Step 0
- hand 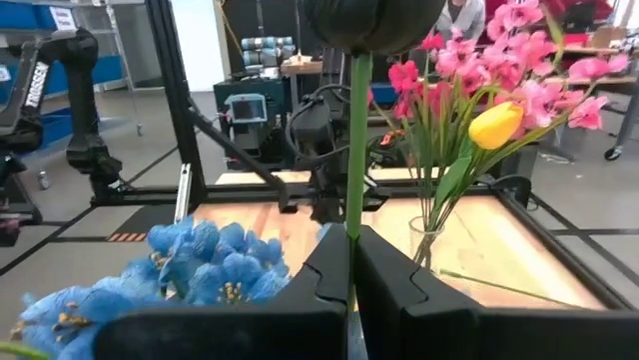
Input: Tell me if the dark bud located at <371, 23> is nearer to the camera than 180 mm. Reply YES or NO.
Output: YES
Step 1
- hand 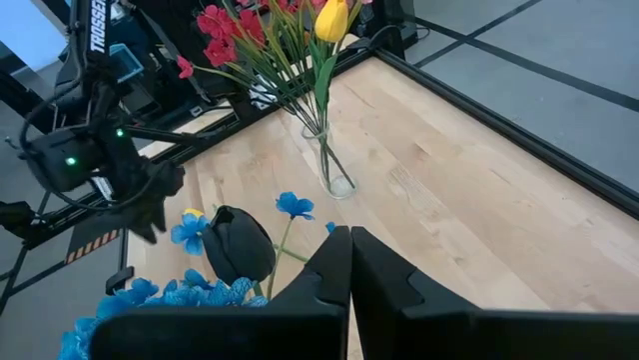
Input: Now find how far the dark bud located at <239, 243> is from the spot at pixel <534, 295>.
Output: Estimated: 373 mm.
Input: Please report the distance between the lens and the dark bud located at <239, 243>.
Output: About 158 mm from the camera.
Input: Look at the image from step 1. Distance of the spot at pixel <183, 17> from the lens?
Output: Depth: 600 mm.
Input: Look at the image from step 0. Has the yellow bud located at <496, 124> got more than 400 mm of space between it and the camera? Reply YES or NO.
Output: NO
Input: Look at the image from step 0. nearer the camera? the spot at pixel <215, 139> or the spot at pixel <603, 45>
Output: The spot at pixel <215, 139>, by the look of it.
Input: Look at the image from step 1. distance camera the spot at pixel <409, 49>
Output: I'd say 2417 mm.
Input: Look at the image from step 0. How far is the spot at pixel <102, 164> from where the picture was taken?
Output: About 761 mm from the camera.
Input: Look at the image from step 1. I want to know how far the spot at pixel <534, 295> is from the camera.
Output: 370 mm.
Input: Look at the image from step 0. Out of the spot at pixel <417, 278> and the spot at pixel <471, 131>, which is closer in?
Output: The spot at pixel <417, 278> is the nearer one.
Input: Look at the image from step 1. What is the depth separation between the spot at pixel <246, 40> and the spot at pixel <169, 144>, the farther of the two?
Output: 457 mm farther.
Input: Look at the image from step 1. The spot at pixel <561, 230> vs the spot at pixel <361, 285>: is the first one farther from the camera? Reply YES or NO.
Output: YES
